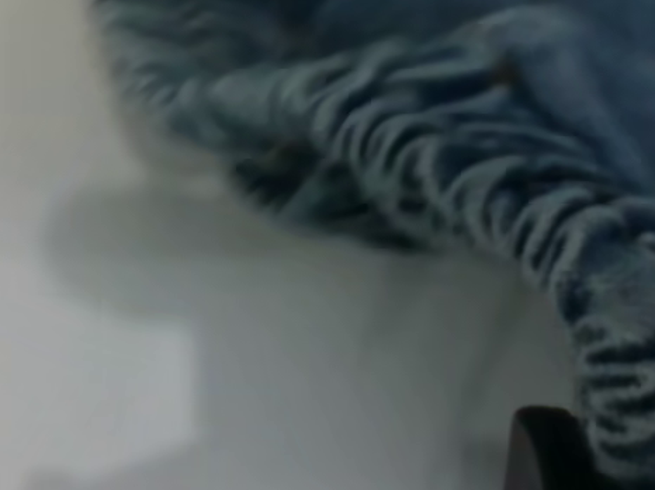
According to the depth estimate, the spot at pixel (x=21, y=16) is 0.201 meters from the camera.
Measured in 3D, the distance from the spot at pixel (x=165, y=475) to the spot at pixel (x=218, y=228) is 0.060 meters.
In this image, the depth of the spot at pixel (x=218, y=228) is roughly 0.204 meters.
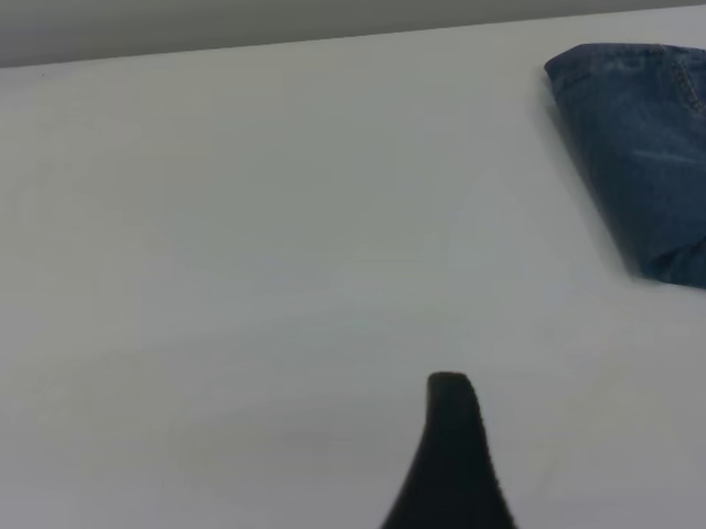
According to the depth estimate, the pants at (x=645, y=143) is 0.573 meters from the camera.
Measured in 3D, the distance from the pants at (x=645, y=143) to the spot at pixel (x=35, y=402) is 0.513 meters.
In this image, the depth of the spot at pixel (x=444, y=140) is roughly 0.625 meters.
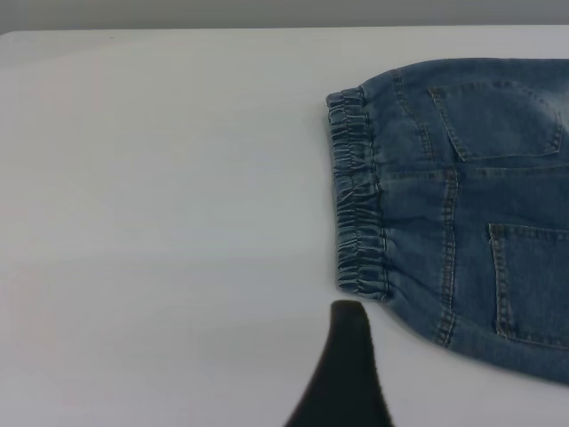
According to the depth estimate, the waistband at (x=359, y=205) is 0.516 meters from the camera.
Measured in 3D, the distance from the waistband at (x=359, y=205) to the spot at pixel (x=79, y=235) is 0.266 meters.
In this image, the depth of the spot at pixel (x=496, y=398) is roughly 0.430 meters.
